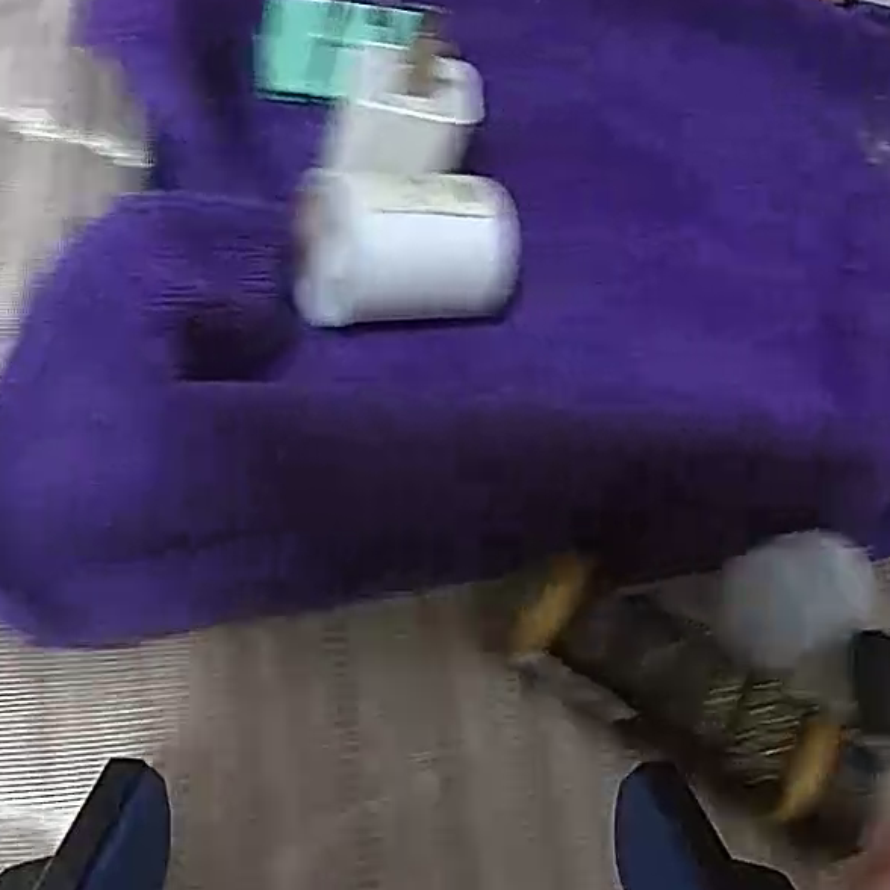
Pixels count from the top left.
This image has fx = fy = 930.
The side of the image the purple towel at pixel column 713, row 360 must move toward to reach the green binder clip is the left.
Vertical direction of the green binder clip from the white cylinder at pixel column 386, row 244 in the frame: up
Since the white cylinder won't move, the purple towel at pixel column 713, row 360 must go to the left in the image to meet it.
